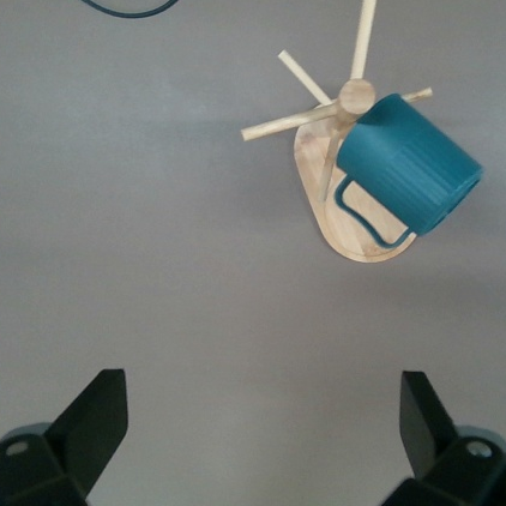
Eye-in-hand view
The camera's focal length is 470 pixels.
Operator: By how much should the gripper move forward to bring its tips level with the cup, in inches?
Robot: 7.6 inches
Operator: For the next grasp on the cup, shift left or shift right?
Robot: right
